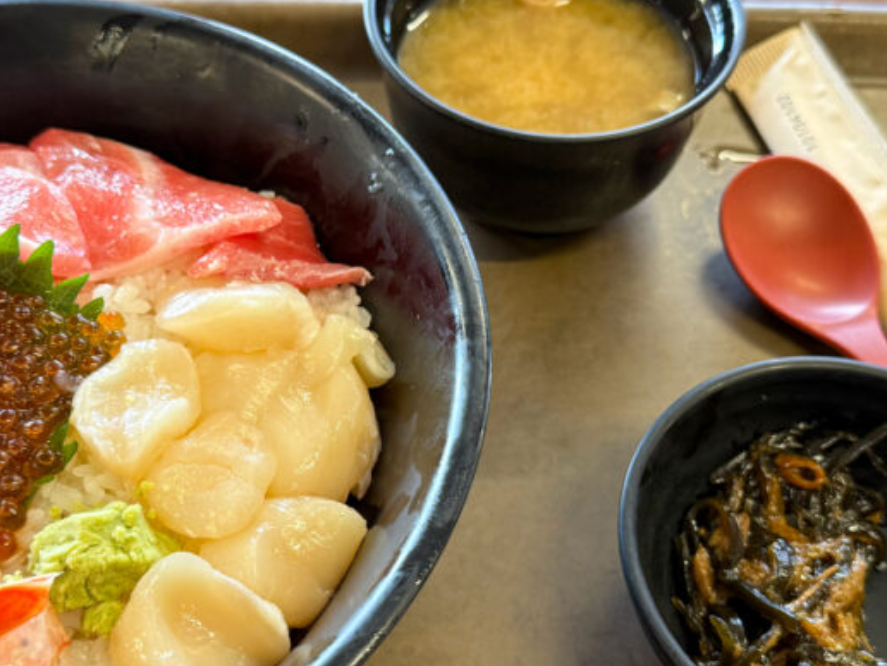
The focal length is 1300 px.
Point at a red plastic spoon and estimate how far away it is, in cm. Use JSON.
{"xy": [843, 310], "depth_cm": 32.5}
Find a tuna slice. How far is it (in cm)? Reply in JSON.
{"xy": [124, 214], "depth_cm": 29.5}
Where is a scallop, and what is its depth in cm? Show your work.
Position in the image: (193, 637)
Edge pixels: (110, 641), (287, 632)
Apparent size = √((287 - 110)² + (641 - 632)²) = 177 px
True size ≈ 3.3 cm
Distance = focal length × true size / apparent size = 1300 × 3.3 / 177 = 24.2 cm
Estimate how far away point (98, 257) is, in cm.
29.5
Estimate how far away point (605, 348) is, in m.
0.325
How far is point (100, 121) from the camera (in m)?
0.312
